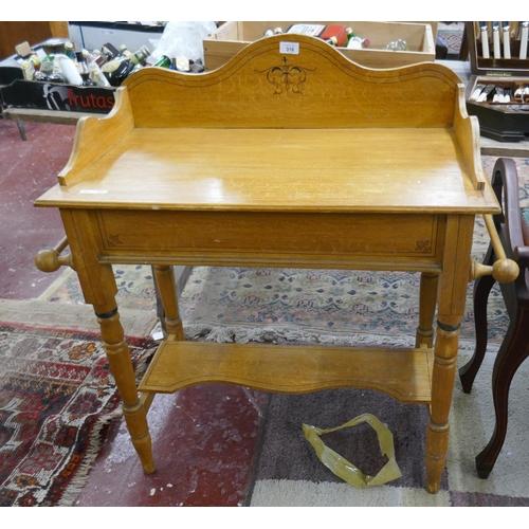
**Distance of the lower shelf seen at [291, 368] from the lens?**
1.90 metres.

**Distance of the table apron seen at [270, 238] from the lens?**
1.58 metres.

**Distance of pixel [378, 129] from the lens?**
1.79 metres.

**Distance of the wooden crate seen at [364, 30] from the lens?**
2.25 metres.

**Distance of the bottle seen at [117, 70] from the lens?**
2.34 metres.

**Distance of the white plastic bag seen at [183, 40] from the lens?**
2.35 metres.

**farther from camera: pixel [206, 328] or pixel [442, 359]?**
Pixel [206, 328].

